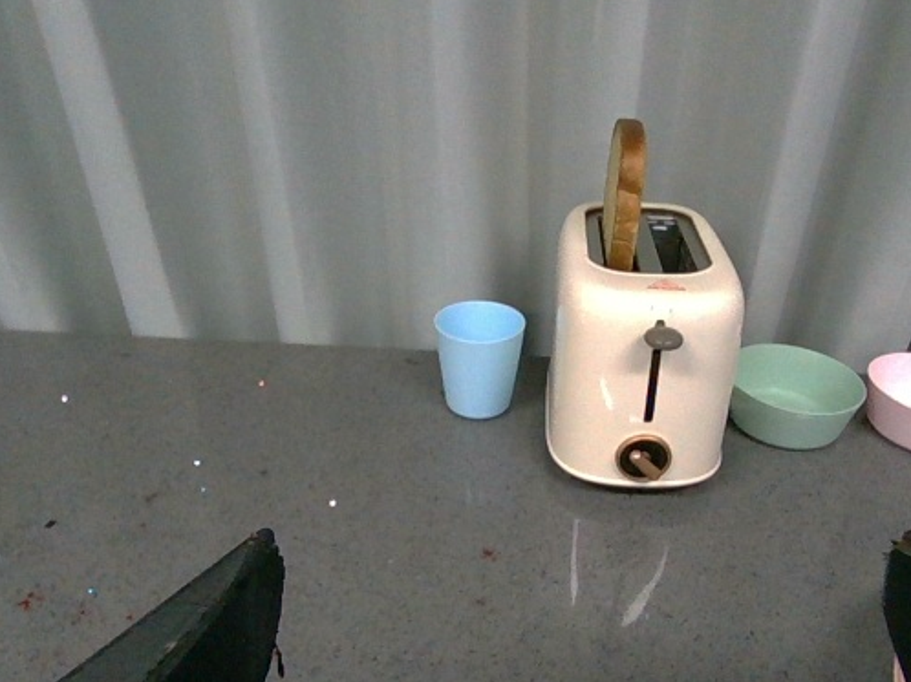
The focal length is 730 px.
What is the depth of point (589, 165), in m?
0.66
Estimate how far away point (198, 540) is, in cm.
50.9
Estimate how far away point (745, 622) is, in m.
0.46
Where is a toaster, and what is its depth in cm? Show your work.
Pixel: (644, 337)
Edge pixels: (553, 338), (737, 353)
Span in pixels = sqrt((737 - 553)^2 + (353 - 338)^2) = 185 px
Real span: about 12.9 cm
Depth = focal length * real span / span in pixels = 730 * 12.9 / 185 = 50.9 cm
